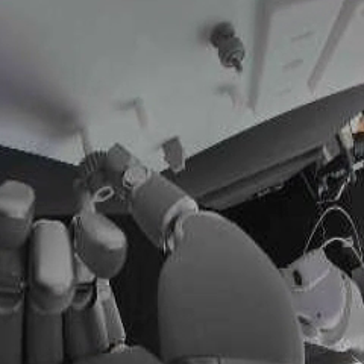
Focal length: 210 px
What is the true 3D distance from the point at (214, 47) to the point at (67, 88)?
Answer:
0.081 m
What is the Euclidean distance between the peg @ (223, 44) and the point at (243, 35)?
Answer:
0.022 m
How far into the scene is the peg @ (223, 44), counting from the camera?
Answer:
0.101 m
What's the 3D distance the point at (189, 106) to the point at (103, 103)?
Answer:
0.070 m
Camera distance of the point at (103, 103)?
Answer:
0.119 m
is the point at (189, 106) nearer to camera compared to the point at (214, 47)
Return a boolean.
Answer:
false
